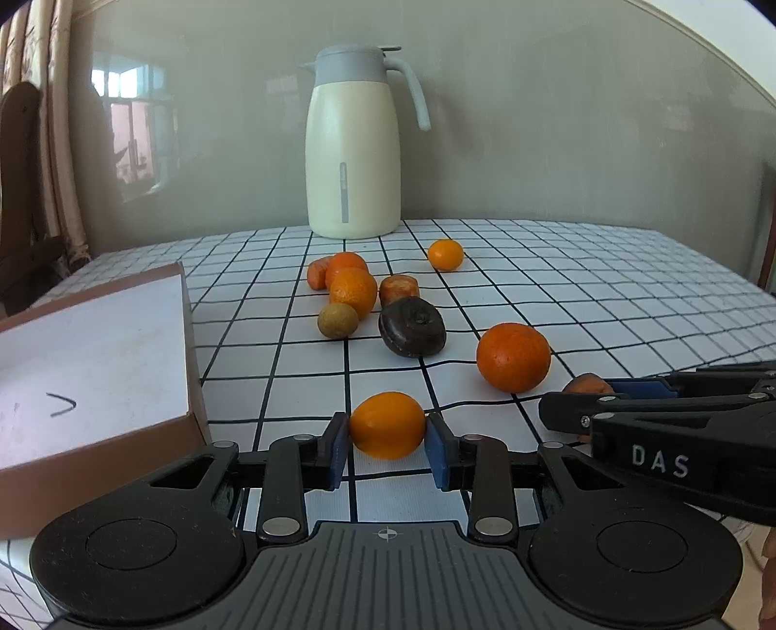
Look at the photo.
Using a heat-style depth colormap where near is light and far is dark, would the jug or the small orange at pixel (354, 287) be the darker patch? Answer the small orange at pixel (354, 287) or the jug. The jug
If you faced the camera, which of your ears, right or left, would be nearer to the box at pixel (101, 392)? Right
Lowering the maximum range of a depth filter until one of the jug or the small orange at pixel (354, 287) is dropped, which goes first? The jug
